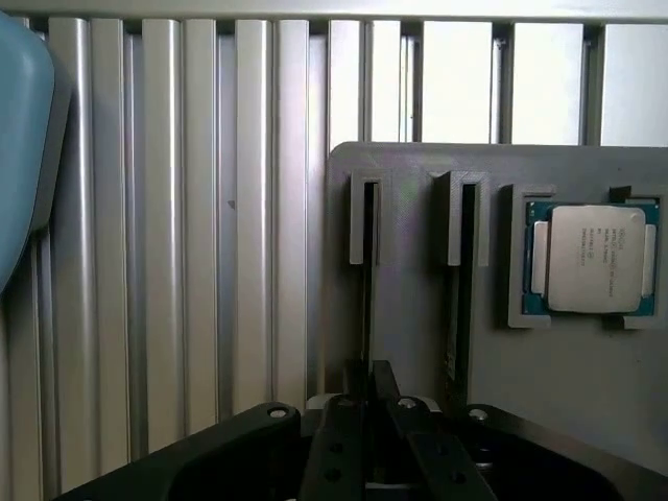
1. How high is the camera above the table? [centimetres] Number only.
18.1
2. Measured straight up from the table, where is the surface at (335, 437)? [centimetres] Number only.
9.2
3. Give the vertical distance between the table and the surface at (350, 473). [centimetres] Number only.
10.6
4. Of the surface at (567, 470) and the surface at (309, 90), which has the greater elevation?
surface at (567, 470)
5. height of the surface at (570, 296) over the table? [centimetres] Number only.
2.1
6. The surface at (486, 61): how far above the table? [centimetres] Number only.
0.0
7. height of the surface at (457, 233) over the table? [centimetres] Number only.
3.0
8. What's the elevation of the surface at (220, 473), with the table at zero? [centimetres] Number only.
9.5
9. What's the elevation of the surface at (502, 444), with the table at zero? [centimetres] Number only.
8.9
